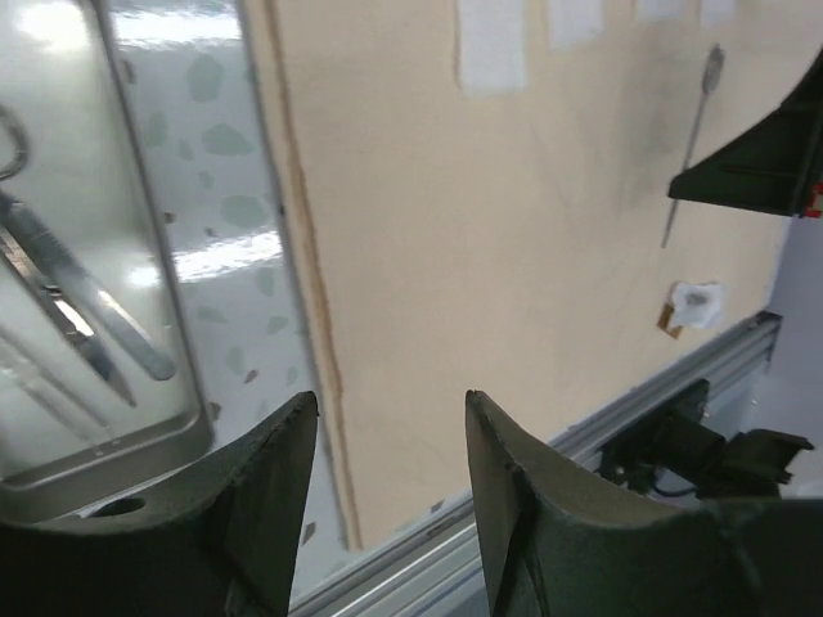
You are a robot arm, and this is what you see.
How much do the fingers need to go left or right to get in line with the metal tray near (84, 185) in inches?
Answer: left by 4.9
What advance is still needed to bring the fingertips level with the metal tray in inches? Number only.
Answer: 3.5
